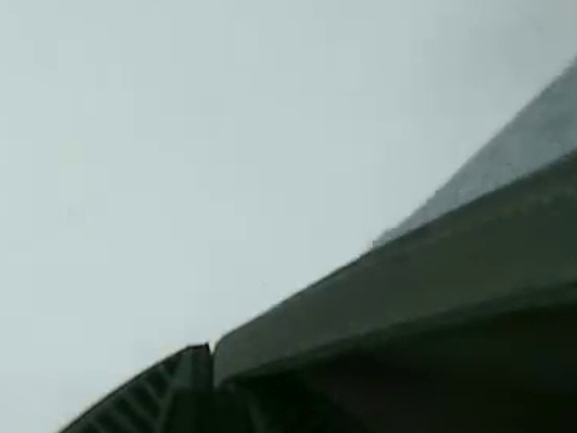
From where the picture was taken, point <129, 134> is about 39.4 cm away.
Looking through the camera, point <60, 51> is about 36.1 cm away.
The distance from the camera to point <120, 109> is 38.5 cm.
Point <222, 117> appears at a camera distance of 41.0 cm.
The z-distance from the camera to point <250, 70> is 40.4 cm.
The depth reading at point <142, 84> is 38.4 cm.
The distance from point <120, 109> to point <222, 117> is 5.9 cm.
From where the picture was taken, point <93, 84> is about 37.4 cm away.
